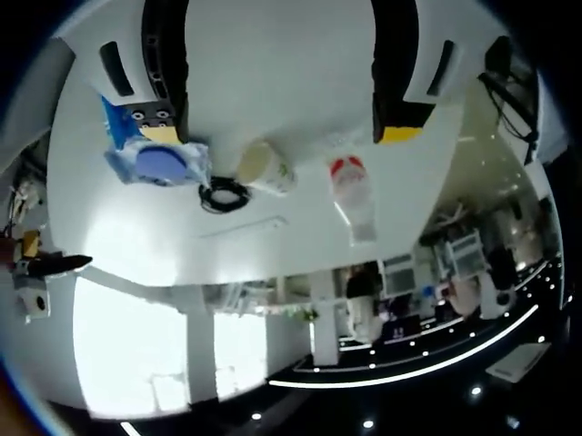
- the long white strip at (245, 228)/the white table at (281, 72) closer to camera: the white table
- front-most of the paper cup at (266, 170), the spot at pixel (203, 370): the paper cup at (266, 170)
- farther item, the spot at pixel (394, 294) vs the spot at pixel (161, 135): the spot at pixel (394, 294)
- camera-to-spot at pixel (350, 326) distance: 2228 mm
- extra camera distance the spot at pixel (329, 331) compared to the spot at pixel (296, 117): 4544 mm
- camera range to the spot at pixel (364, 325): 2066 mm
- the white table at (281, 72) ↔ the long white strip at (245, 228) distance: 415 mm
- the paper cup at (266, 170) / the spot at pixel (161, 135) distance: 179 mm
